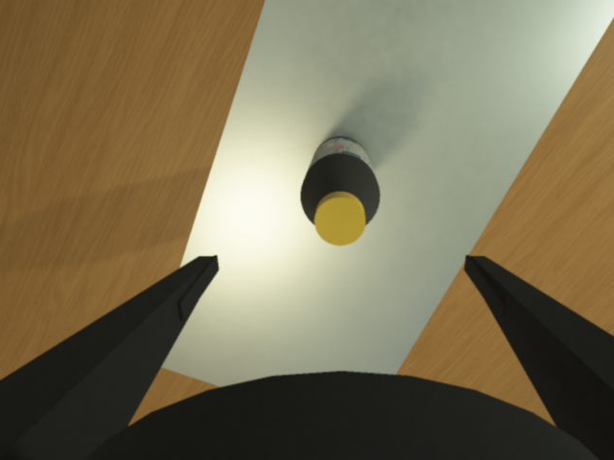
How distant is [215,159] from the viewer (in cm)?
39.3

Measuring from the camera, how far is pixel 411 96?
354 millimetres

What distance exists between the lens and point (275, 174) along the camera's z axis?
39.3 centimetres

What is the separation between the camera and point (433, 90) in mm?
350

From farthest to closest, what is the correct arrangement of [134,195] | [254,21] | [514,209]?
[134,195] > [514,209] > [254,21]

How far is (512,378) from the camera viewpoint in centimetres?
45.9

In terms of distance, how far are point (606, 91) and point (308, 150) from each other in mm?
293

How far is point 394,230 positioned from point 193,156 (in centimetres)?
22.4

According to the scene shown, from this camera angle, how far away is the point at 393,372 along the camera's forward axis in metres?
0.47

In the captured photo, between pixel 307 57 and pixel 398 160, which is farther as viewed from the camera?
pixel 398 160

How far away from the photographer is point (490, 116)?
35.3 cm

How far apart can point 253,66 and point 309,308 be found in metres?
0.27

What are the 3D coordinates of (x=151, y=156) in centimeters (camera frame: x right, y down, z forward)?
(-15.7, -7.4, 39.9)

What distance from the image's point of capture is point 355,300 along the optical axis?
437 mm

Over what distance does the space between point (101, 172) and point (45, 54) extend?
11.5 centimetres

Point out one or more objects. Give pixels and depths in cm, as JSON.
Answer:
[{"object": "bottle", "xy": [340, 179], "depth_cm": 24.1}]

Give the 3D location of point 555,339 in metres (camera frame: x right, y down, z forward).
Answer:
(0.061, 0.027, 0.087)

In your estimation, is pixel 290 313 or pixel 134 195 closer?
pixel 134 195
